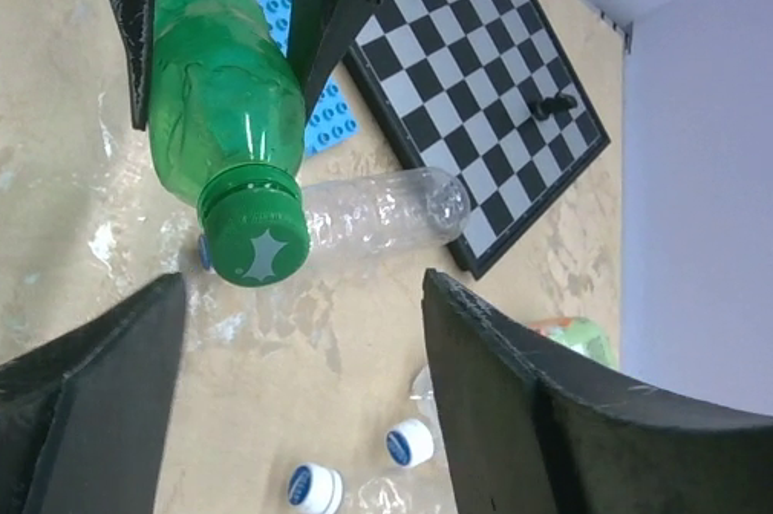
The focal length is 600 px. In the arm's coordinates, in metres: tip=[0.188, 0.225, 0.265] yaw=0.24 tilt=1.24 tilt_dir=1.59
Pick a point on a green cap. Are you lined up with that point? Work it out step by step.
Green cap: pixel (250, 208)
Where the gripper would land if it went straight down: (69, 349)
Offset right in the picture ~ -0.008 m (measured in the arm's xy plane; from this camera angle, the point appears right of the landing spot)
Offset up in the picture ~ 0.023 m
Picture right, in the arm's axes = (cos(yaw), sin(yaw)) = (cos(0.24), sin(0.24)) = (0.971, 0.238)
Picture up, in the arm's axes = (-sin(yaw), cos(yaw)) = (-0.238, 0.971)
Move = offset right * picture right + offset up * picture up = -0.008 * (0.971, 0.238) + 0.023 * (-0.238, 0.971) = (-0.013, 0.020) m
Goal = tip + move = (0.188, 0.225) + (-0.013, 0.020) = (0.175, 0.245) m
Length of the move = sqrt((-0.013)**2 + 0.020**2) = 0.024 m
Lined up (within 0.02 m)? 0.024 >= 0.02, so no
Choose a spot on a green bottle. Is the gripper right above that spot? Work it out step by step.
Green bottle: pixel (225, 97)
Where the gripper would land if it went straight down: (69, 349)
Offset right in the picture ~ -0.007 m (measured in the arm's xy plane; from this camera angle, the point appears right of the landing spot)
Offset up in the picture ~ 0.065 m
Picture right, in the arm's axes = (cos(yaw), sin(yaw)) = (cos(0.24), sin(0.24)) = (0.971, 0.238)
Picture up, in the arm's axes = (-sin(yaw), cos(yaw)) = (-0.238, 0.971)
Move = offset right * picture right + offset up * picture up = -0.007 * (0.971, 0.238) + 0.065 * (-0.238, 0.971) = (-0.022, 0.061) m
Goal = tip + move = (0.188, 0.225) + (-0.022, 0.061) = (0.166, 0.286) m
Length of the move = sqrt((-0.022)**2 + 0.061**2) = 0.065 m
Lined up (within 0.02 m)? 0.065 >= 0.02, so no
